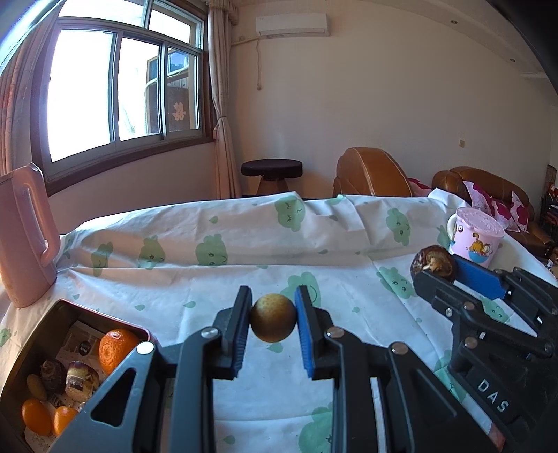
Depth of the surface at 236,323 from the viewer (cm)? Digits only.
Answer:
8.4
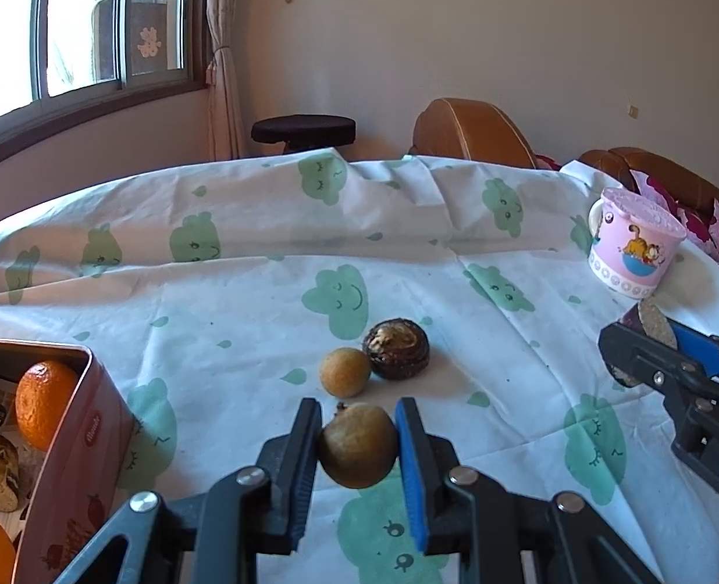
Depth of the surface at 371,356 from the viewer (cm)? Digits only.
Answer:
18.4
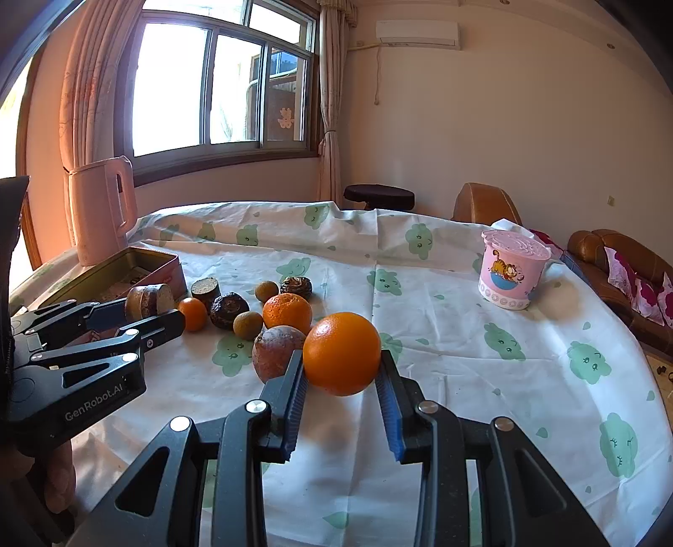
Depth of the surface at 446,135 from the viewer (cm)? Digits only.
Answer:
189.1
